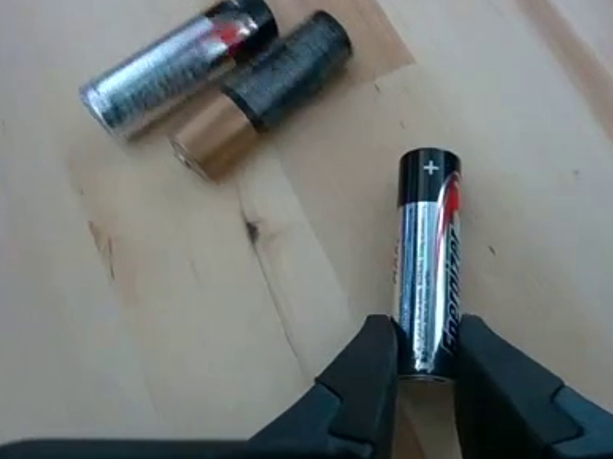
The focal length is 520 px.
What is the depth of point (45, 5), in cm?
12.1
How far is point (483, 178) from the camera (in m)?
0.113
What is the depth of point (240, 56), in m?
0.114
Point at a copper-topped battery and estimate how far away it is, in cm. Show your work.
Position in the image: (283, 78)
Endpoints: (186, 164), (338, 25)
Apparent span = sqrt((338 - 186)**2 + (164 - 25)**2) = 206 px
Actual span ~ 4.4 cm
Distance from the camera = focal length * actual span / apparent span = 520 * 4.4 / 206 = 11.1 cm
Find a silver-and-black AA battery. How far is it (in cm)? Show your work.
Position in the image: (427, 308)
Endpoints: (427, 148), (427, 378)
Apparent span = 378 - 148 = 230 px
Actual span ~ 4.5 cm
Distance from the camera = focal length * actual span / apparent span = 520 * 4.5 / 230 = 10.2 cm
